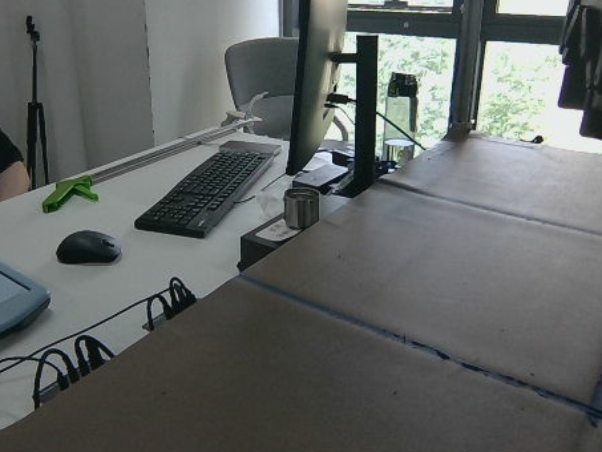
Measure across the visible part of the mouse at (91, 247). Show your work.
Physical size: about 10.4 cm
Endpoints: (57, 247), (120, 247)
Size in the image = 120 - 57 = 63 px
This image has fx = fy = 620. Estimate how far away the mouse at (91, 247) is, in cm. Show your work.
Distance from the camera = focal length * physical size / size in the image = 620 * 10.4 / 63 = 102.3 cm
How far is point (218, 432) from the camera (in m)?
0.533
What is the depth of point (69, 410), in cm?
56.1
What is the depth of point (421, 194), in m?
1.024
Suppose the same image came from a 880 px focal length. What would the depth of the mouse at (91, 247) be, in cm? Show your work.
Distance from the camera = focal length * physical size / size in the image = 880 * 10.4 / 63 = 145.3 cm
